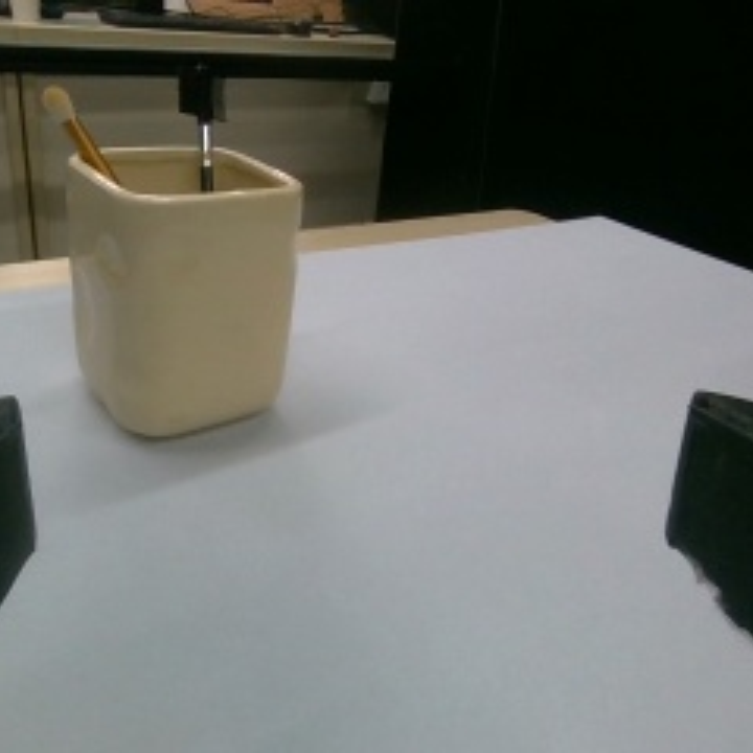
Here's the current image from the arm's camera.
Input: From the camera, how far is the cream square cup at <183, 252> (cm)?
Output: 25.6 centimeters.
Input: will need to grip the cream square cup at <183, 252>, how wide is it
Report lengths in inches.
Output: 3.8 inches.
